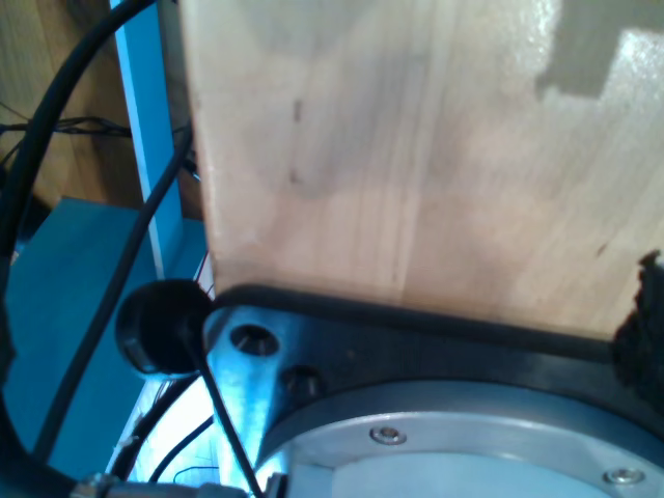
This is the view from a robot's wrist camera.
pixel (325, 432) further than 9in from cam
no

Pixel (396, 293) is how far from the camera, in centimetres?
Approximately 13.9cm.

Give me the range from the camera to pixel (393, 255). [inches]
Approximately 5.2in.

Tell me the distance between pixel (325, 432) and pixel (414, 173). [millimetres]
Roughly 68mm.

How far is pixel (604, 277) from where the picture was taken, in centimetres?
Around 12.6cm.

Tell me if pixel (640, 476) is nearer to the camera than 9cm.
no

